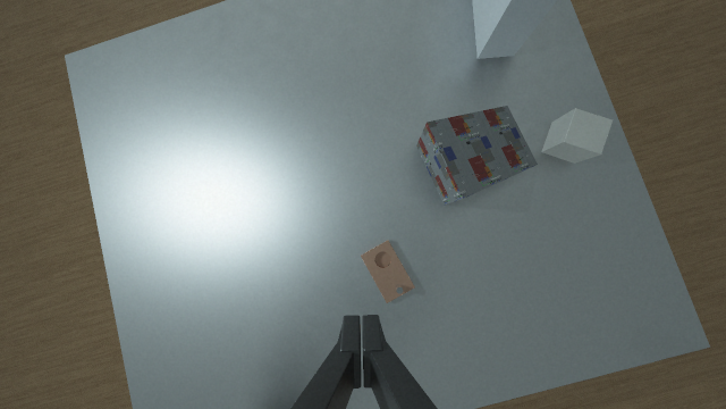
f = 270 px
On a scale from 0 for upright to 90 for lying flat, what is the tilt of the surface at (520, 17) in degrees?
Around 0°.

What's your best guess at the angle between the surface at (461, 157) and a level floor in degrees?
Around 32°.

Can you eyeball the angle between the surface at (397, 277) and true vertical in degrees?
Around 89°.

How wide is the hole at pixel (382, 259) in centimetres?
Around 2.2 cm.

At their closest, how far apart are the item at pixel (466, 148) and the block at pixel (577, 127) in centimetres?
Around 1.2 cm.

